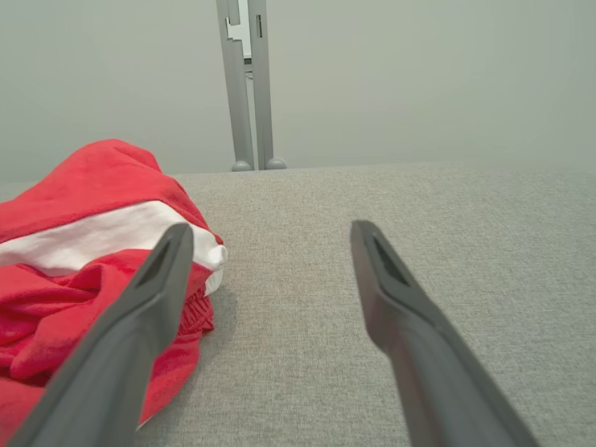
In terms of depth, which comes first from the camera: the spot at (278, 344) or the spot at (261, 215)? Format: JSON

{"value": "spot at (278, 344)"}

In terms of depth, which comes first from the camera: the spot at (248, 250) or the spot at (482, 117)? Format: JSON

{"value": "spot at (248, 250)"}

In terms of depth, which comes first from the camera: the spot at (272, 209) or the spot at (288, 134)? Format: JSON

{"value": "spot at (272, 209)"}

Quick check: how far is the spot at (288, 134) from the spot at (278, 344)? Answer in centimetres. Format: JSON

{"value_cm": 57.5}

Taking 50 cm as the threshold, is the spot at (480, 87) beyond it from the camera? Format: JSON

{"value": true}

